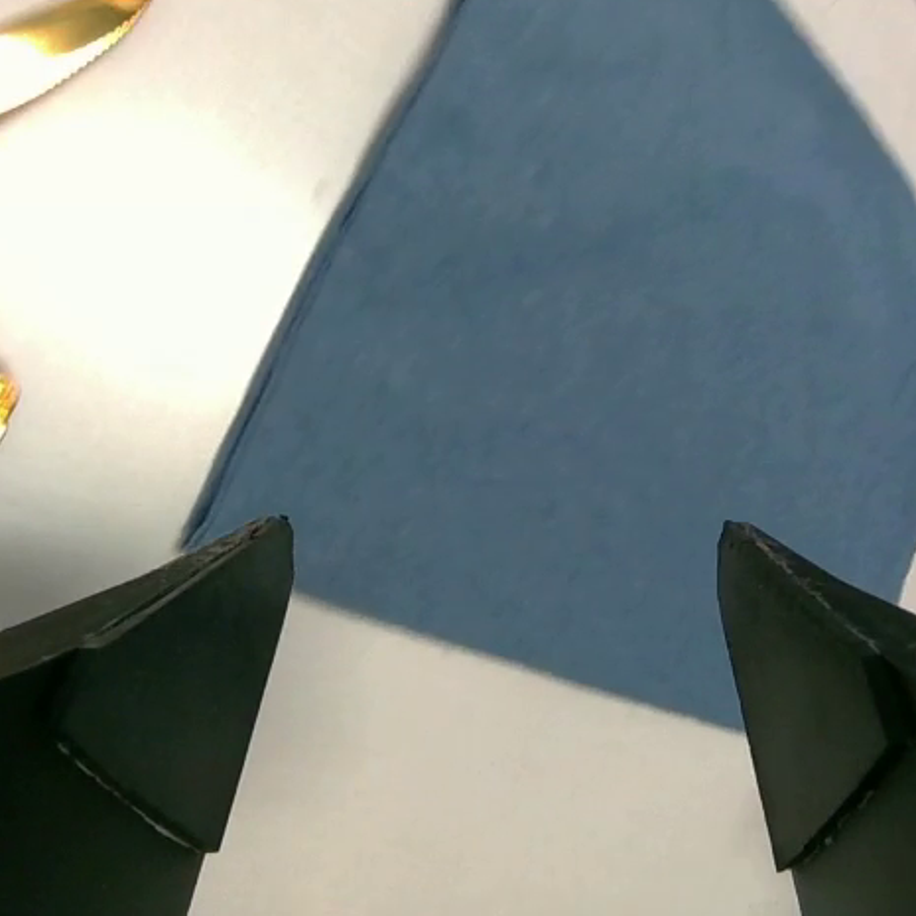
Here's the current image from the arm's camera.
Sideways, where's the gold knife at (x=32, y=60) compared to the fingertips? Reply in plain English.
I need to move sideways to line up with the gold knife at (x=32, y=60), and the move is 13.8 centimetres to the left.
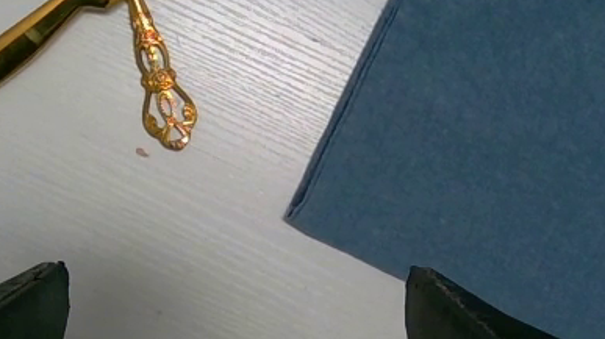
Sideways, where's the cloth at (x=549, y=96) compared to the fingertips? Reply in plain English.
I need to move sideways to line up with the cloth at (x=549, y=96), and the move is 16.0 centimetres to the right.
